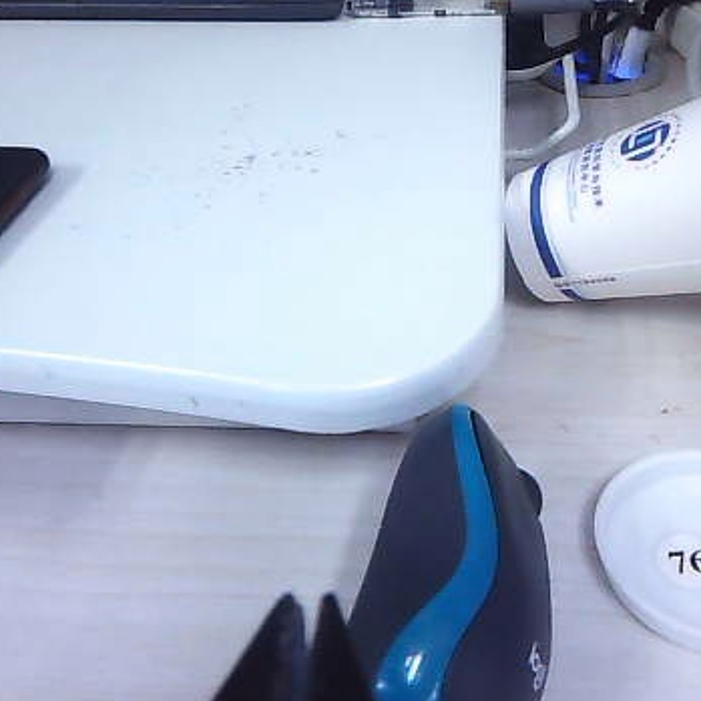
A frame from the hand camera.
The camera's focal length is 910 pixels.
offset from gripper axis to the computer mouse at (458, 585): 0.8 inches to the right; 3.5 inches down.
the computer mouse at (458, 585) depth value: 8.1 inches.
